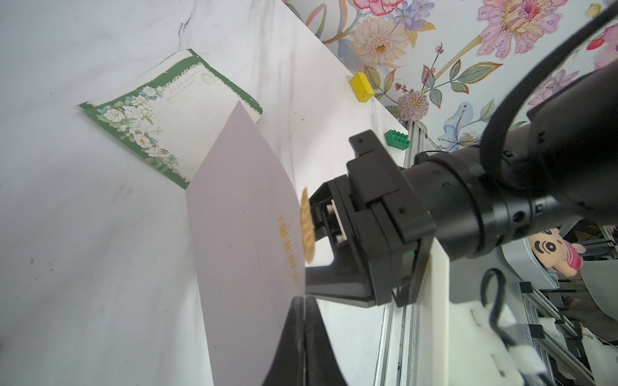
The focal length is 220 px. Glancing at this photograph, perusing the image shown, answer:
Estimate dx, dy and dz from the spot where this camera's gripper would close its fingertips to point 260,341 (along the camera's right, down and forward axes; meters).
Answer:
(-0.026, 0.030, 0.027)

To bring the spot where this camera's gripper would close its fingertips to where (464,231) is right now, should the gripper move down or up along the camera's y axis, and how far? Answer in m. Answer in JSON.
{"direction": "up", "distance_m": 0.030}

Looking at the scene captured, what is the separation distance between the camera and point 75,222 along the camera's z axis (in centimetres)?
19.1

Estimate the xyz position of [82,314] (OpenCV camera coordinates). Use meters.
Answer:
(-0.179, 0.095, 0.173)

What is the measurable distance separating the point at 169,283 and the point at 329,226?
175 mm

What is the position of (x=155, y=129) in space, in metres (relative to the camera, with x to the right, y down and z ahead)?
(-0.176, -0.063, 0.252)

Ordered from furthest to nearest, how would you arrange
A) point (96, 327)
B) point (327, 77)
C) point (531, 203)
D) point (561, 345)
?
1. point (561, 345)
2. point (327, 77)
3. point (96, 327)
4. point (531, 203)

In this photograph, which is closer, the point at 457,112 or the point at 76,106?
the point at 76,106

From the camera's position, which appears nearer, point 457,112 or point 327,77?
point 327,77

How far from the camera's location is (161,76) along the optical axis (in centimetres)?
28.4

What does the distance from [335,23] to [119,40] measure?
48.9 cm

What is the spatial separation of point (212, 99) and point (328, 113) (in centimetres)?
22.9

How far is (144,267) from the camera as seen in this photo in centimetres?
20.4

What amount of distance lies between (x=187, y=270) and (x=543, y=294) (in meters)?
0.97

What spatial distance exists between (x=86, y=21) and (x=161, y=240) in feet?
0.89

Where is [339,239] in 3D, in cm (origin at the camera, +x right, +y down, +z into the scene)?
(1.9, 2.8, 12.6)

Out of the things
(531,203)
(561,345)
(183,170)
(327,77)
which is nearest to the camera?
(531,203)

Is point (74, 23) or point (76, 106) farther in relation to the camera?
point (74, 23)

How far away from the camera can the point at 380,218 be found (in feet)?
0.31

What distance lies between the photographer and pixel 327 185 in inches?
5.80

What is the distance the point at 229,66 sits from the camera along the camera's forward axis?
354 mm

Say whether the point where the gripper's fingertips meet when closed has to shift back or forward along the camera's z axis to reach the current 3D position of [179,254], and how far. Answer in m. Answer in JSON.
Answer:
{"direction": "forward", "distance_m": 0.127}

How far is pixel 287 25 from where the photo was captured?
0.49 metres

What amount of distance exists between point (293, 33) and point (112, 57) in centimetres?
35.6

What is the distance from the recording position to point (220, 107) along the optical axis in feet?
1.02

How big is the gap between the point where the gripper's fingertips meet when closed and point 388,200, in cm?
5.8

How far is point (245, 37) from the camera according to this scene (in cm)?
40.1
